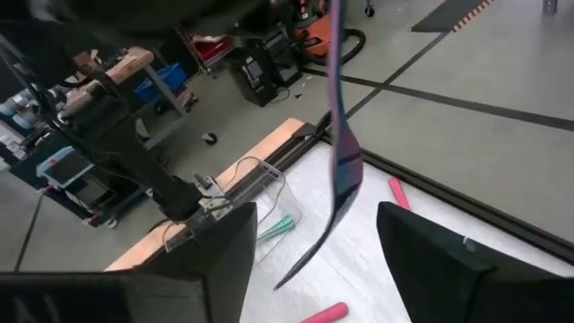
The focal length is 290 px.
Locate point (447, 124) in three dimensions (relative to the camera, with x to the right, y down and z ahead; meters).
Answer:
(0.973, -0.236, 1.752)

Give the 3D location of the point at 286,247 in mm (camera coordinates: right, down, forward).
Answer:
(-3, 165, 568)

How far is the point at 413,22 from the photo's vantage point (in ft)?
9.366

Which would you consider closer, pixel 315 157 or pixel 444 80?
pixel 315 157

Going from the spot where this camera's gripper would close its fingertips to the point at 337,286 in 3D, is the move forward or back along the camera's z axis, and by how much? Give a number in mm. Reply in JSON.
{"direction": "forward", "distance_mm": 360}

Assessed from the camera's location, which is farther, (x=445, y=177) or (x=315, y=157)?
(x=445, y=177)

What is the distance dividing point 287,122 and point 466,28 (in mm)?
2338

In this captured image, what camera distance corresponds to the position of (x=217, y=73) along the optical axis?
431.5 centimetres

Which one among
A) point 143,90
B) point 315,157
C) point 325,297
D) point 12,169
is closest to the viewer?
point 325,297

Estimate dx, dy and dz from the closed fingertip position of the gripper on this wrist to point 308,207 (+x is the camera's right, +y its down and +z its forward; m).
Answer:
(0.034, 0.076, 0.505)

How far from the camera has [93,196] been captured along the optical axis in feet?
8.175

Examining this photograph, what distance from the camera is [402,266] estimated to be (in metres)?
0.087

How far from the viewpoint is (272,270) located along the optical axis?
544mm

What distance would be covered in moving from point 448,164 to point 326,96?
4.229ft

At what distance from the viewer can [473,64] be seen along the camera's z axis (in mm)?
2039

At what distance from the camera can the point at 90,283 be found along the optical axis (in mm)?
35

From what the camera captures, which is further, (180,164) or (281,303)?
(180,164)

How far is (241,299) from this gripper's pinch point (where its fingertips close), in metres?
0.040

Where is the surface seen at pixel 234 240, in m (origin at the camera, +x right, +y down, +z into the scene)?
(-0.014, 0.021, 0.076)

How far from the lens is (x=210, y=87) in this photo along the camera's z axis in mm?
4106

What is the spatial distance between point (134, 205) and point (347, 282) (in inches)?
104.01

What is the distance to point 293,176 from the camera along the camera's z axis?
707mm

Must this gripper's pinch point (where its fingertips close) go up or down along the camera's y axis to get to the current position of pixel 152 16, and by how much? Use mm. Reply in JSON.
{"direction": "up", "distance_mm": 66}

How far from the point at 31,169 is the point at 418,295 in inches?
108.58

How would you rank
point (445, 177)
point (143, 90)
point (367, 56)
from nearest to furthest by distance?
point (445, 177), point (367, 56), point (143, 90)

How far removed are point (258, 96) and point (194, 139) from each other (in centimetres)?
84.1

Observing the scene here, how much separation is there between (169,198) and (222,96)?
3.236 metres
